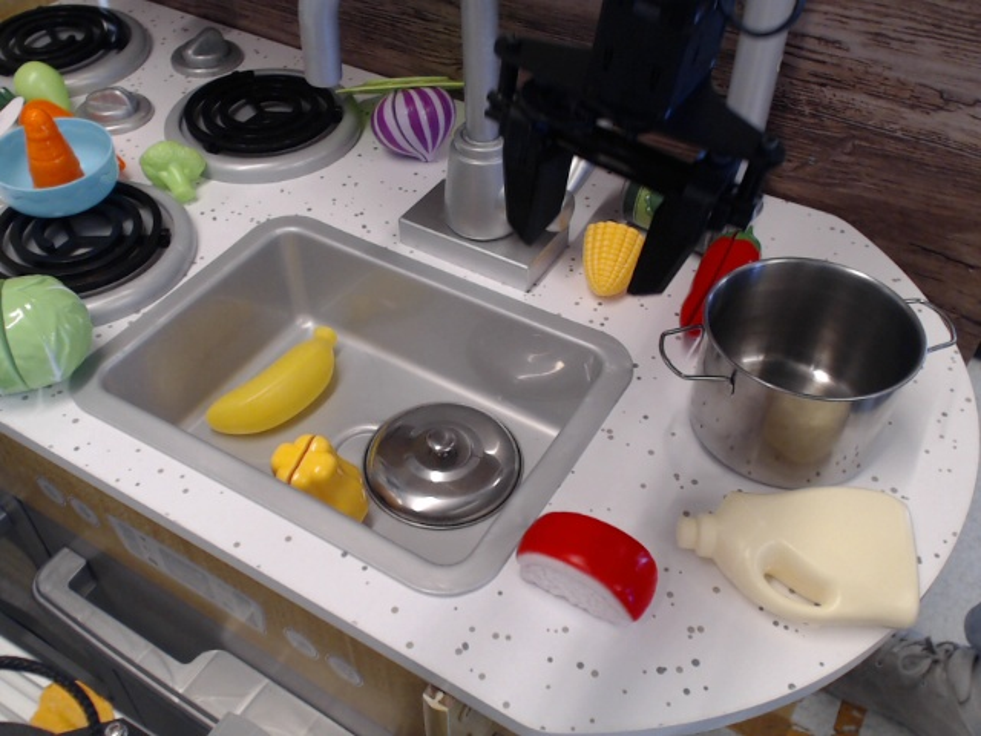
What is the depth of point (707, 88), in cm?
31.2
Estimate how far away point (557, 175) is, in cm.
35.2
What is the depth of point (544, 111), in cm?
32.0
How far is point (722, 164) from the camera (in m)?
0.302
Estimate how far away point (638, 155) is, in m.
0.312
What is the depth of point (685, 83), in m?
0.296
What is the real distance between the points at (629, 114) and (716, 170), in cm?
3.4
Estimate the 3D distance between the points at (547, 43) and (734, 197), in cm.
8.3
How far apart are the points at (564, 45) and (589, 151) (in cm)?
3.7
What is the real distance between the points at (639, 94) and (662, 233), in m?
0.047
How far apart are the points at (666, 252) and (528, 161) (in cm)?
5.7
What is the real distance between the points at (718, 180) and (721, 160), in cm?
0.9
